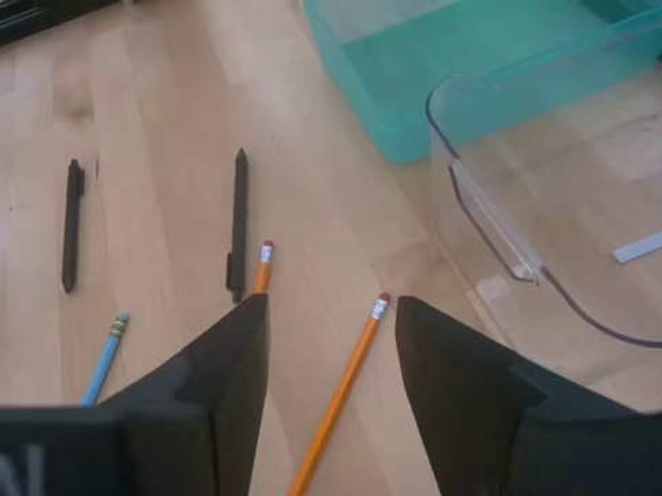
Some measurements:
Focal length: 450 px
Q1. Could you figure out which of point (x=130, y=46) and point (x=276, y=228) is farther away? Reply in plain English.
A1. Point (x=130, y=46) is farther.

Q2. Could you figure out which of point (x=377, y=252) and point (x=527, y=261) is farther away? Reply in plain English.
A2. Point (x=377, y=252) is farther.

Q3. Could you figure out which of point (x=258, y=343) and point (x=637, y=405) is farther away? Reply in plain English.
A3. Point (x=637, y=405) is farther.

